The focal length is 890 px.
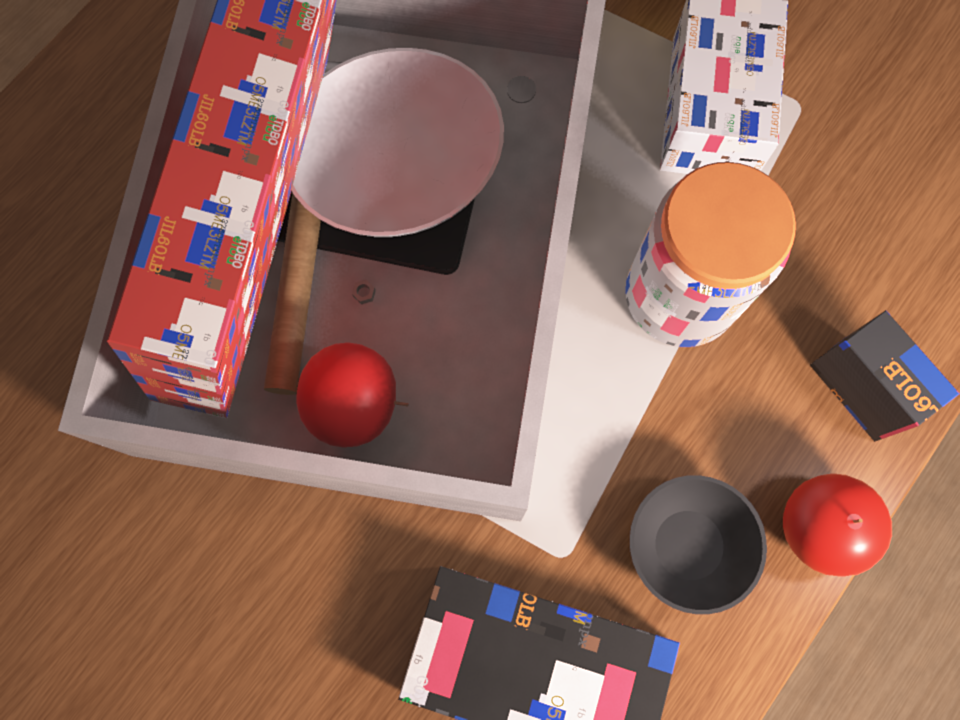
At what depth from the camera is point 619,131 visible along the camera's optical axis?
74.2 cm

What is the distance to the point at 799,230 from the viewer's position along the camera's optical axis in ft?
2.362

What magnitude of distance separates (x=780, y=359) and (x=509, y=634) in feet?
0.973

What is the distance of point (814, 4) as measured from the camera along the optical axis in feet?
2.524

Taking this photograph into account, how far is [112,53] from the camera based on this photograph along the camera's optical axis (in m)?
0.765

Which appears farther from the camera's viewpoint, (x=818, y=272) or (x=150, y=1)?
(x=150, y=1)

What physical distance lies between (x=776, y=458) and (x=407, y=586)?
0.293 metres

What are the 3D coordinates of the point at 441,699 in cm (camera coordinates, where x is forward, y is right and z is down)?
(60.0, -2.6, 22.8)

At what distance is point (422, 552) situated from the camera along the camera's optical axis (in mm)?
663

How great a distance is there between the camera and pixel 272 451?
561 millimetres

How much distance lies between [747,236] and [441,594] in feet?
1.026

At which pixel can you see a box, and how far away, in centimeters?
(531, 658), 60.6 centimeters

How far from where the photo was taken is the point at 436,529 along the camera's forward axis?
0.666 m

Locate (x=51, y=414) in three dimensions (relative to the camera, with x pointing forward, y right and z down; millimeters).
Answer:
(690, -331, 42)

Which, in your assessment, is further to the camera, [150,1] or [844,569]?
[150,1]

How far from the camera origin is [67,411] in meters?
0.568

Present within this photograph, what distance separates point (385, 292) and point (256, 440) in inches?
5.97

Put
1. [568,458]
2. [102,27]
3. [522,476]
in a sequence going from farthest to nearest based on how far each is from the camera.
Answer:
1. [102,27]
2. [568,458]
3. [522,476]
